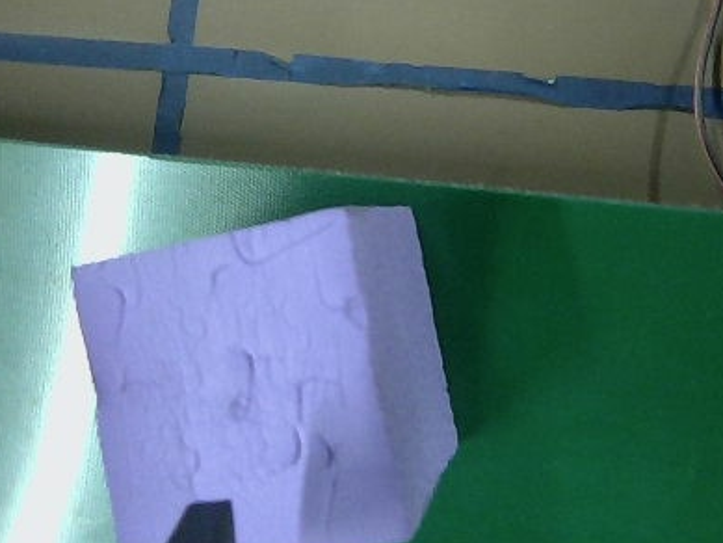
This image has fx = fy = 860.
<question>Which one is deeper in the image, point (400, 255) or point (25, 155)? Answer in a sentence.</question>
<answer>Of point (25, 155) and point (400, 255), the camera is farther from point (25, 155).</answer>
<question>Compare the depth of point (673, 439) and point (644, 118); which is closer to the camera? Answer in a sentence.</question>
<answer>Between point (673, 439) and point (644, 118), the one closer to the camera is point (673, 439).</answer>
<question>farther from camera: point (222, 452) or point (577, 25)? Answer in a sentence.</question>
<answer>For point (222, 452) versus point (577, 25), the deeper object is point (577, 25).</answer>
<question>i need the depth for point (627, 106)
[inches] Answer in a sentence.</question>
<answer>Point (627, 106) appears at a camera distance of 10.7 inches.</answer>
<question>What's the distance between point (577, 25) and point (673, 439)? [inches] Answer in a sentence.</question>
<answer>Point (673, 439) lies at a distance from point (577, 25) of about 5.5 inches.</answer>
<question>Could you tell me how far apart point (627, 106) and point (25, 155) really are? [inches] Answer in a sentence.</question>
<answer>The actual distance between point (627, 106) and point (25, 155) is close to 7.1 inches.</answer>
